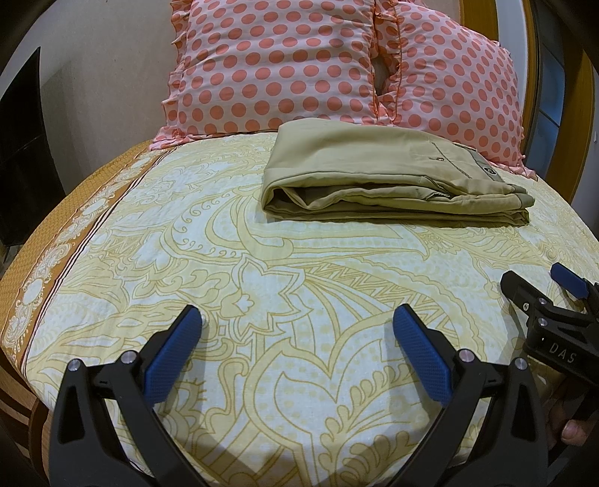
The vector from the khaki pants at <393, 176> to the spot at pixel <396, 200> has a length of 0.8 inches.
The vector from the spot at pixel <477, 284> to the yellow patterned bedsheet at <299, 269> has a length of 4.9 inches.
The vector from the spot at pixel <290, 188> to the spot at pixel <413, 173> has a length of 4.0 inches.
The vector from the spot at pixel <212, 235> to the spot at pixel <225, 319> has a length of 2.9 inches.
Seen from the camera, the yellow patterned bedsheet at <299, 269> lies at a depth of 5.4 inches.
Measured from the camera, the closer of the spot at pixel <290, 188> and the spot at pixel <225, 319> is the spot at pixel <225, 319>.
